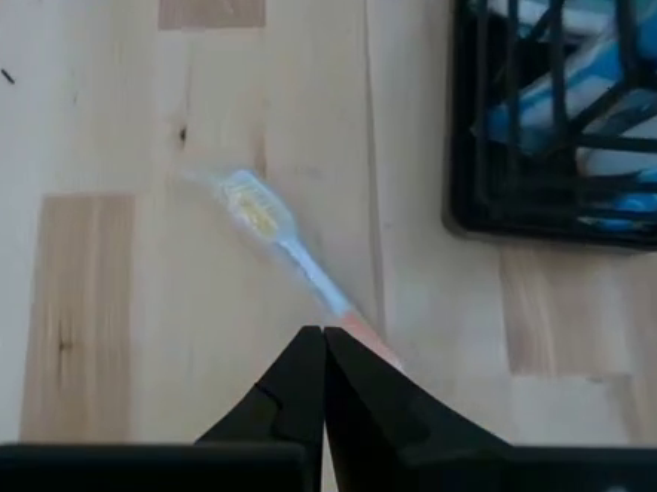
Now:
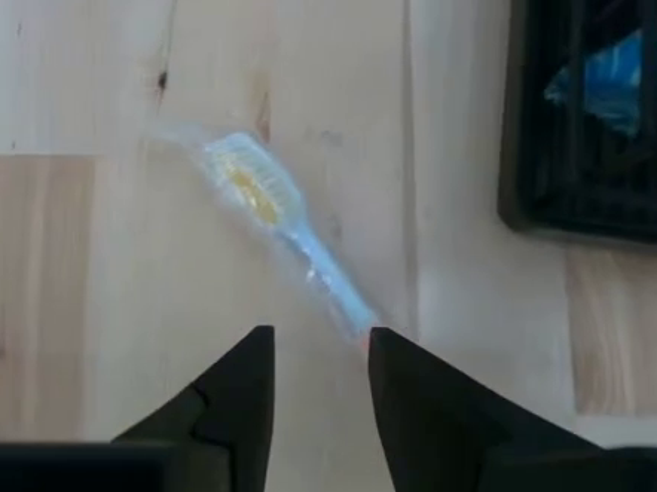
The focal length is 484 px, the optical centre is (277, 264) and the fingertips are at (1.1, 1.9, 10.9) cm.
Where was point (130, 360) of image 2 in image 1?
[167, 348]
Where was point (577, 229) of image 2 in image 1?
[501, 232]
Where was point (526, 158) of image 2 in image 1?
[459, 180]
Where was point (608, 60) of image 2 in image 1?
[498, 112]
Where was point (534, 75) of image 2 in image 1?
[462, 120]
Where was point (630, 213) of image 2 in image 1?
[540, 218]
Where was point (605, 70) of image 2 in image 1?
[497, 119]
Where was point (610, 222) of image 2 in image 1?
[527, 226]
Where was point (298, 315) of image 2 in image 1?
[293, 306]
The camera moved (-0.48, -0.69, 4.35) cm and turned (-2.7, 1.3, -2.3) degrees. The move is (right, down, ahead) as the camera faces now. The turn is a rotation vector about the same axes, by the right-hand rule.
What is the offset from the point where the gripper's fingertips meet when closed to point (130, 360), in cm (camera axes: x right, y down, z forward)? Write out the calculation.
In image 1: (167, 348)
Lens distortion: small
Corrected for the turn = (167, 348) rotated by (2.7, -1.3, 2.3) degrees = (153, 320)
Parallax in y = 320 - 360 = -40 px
Pixels from centre = 320 - 264 = 56 px
Depth = (focal length * move down - pixels from centre * move ahead) / parallax = (484 * (-0.69) - 56 * 4.35) / (-40) = (-333.96 - 243.6) / (-40) = -577.56 / (-40) = 14.4 cm
Right of the camera = (x - centre x) * depth / focal length = (130 - 277) * 14.4 / 484 = -4.4 cm
Down from the camera = (y - centre y) * depth / focal length = (360 - 264) * 14.4 / 484 = 2.9 cm
Offset = (right, down, depth) - fingertips = (-4.4, 2.9, 14.4) - (1.1, 1.9, 10.9) = (-5.5, 1.0, 3.5) cm
Between the fingers? no
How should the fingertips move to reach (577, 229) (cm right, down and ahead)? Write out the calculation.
In image 1: (501, 232)
Lens distortion: small
Corrected for the turn = (501, 232) rotated by (2.7, -1.3, 2.3) degrees = (490, 218)
Parallax in x = 490 - 577 = -87 px
Pixels from centre = 490 - 277 = 213 px
Depth = (focal length * move right - pixels from centre * move ahead) / parallax = (484 * (-0.48) - 213 * 4.35) / (-87) = (-232.32 - 926.55) / (-87) = -1158.87 / (-87) = 13.3 cm
Right of the camera = (x - centre x) * depth / focal length = (577 - 277) * 13.3 / 484 = 8.2 cm
Down from the camera = (y - centre y) * depth / focal length = (229 - 264) * 13.3 / 484 = -1.0 cm
Offset = (right, down, depth) - fingertips = (8.2, -1.0, 13.3) - (1.1, 1.9, 10.9) = (7.1, -2.9, 2.4) cm
Between the fingers? no
